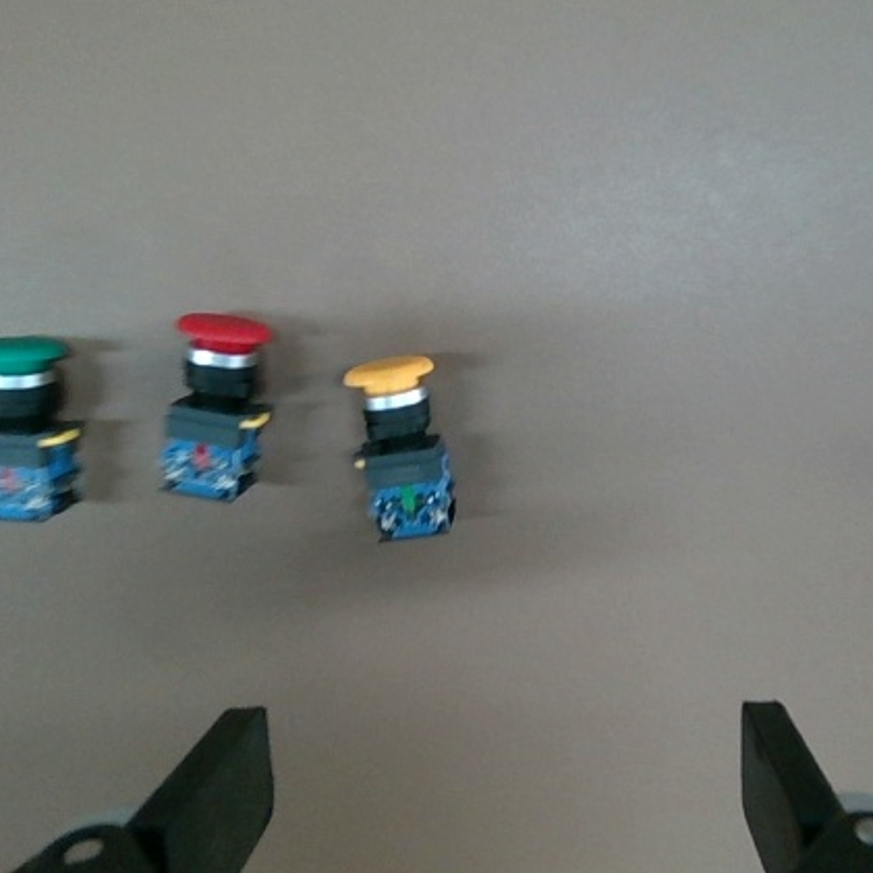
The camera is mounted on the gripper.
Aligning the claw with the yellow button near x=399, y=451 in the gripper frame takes 5.7 centimetres left and 2.7 centimetres up.
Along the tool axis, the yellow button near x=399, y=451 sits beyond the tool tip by 19.3 centimetres.
